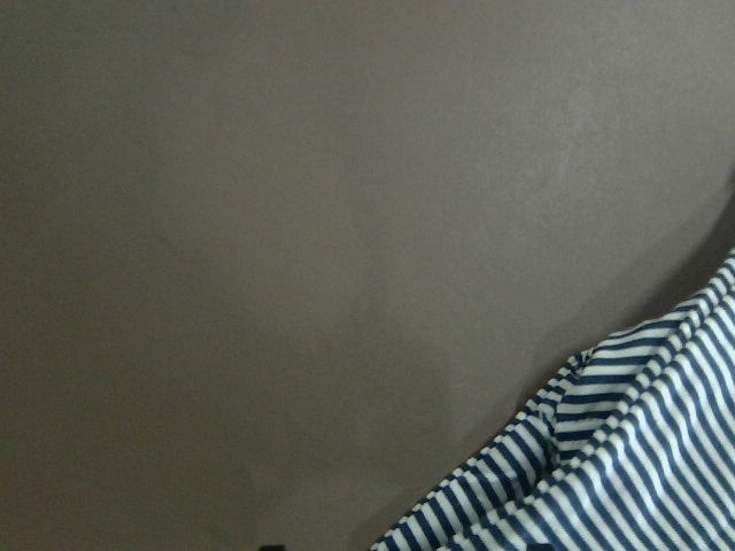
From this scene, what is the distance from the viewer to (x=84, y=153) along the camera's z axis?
172mm

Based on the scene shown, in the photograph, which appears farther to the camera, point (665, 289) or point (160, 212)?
point (665, 289)

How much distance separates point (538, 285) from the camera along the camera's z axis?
202 millimetres

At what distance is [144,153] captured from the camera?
176mm

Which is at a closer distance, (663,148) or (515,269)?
(515,269)

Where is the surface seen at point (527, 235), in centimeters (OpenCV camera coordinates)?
(6.1, -1.6, 20.5)

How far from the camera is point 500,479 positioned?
0.181m

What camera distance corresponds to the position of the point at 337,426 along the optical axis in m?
0.179

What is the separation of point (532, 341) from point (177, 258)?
0.129 metres

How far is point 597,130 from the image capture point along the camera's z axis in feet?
0.716

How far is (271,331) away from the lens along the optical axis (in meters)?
0.178

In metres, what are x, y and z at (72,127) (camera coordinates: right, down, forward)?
(-0.096, -0.049, 0.173)

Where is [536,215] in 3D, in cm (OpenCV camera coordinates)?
(6.5, -2.5, 20.7)

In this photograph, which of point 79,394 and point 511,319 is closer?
point 79,394

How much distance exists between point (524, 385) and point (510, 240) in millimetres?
54

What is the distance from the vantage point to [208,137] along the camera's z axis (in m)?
0.182

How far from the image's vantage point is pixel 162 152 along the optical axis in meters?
0.178

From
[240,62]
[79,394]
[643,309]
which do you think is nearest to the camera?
[79,394]

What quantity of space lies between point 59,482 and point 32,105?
118 millimetres

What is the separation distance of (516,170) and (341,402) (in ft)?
0.362

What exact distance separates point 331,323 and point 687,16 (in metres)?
0.209

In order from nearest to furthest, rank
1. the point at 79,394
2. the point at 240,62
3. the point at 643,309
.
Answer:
the point at 79,394 → the point at 240,62 → the point at 643,309

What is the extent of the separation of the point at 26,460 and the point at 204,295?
7.0 centimetres
